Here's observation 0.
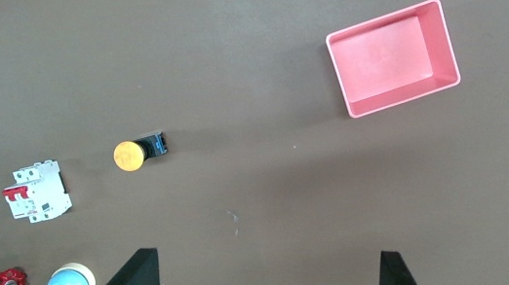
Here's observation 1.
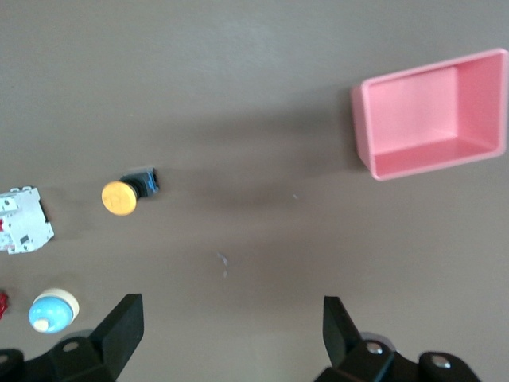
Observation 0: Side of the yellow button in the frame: left.
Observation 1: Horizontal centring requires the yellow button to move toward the right.
